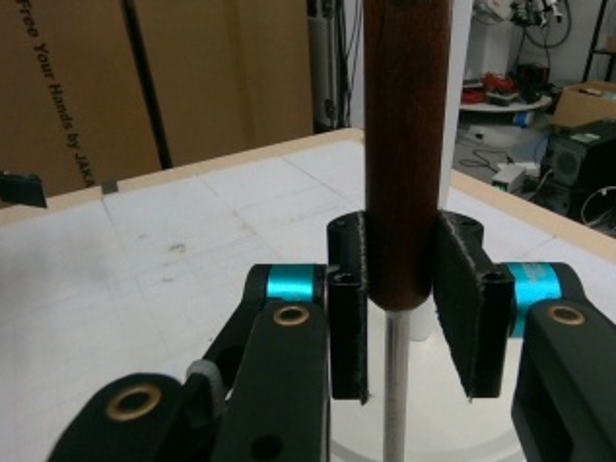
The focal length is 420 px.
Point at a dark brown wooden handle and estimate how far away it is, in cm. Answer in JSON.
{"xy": [407, 26], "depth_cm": 7.9}
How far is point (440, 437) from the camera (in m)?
0.243
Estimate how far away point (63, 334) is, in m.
0.336
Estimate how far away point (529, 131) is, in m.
2.671
